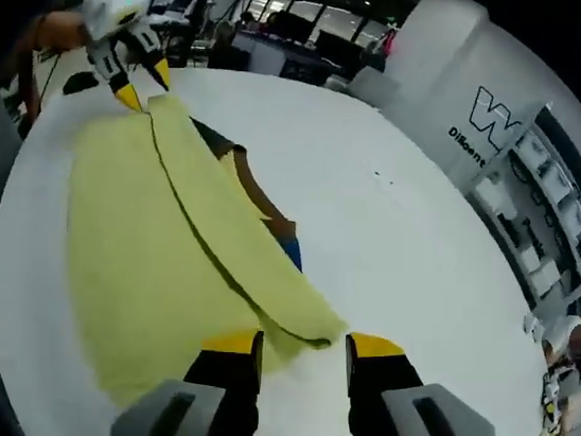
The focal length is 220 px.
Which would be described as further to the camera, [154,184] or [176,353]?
[154,184]

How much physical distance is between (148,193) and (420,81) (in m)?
2.531

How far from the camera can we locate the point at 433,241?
1.091ft

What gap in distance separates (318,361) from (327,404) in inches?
1.45

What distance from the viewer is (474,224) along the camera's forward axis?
56.4cm

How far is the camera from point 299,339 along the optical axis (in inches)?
5.86

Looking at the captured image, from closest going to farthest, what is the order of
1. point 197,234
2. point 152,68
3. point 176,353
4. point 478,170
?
point 176,353 < point 197,234 < point 152,68 < point 478,170

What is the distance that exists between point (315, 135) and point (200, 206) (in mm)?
277

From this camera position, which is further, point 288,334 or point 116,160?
point 116,160

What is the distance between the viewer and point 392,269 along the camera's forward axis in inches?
9.46

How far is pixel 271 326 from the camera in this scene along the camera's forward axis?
0.148 meters

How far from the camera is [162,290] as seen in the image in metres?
0.132

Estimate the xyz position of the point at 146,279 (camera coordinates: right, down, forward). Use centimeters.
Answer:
(-10.2, 4.2, 13.1)

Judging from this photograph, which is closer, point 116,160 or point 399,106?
point 116,160

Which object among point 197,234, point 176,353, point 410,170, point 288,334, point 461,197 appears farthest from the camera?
point 461,197

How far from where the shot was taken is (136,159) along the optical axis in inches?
7.55

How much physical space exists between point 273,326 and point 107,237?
149 millimetres

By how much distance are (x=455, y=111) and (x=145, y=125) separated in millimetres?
2658

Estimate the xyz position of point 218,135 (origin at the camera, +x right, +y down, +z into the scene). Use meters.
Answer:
(-0.093, -0.108, 0.267)

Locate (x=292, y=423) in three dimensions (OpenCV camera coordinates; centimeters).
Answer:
(-0.1, 13.7, 10.3)

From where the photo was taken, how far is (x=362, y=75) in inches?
75.22

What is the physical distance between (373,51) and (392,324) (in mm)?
2641

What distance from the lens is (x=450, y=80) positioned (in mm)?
1621
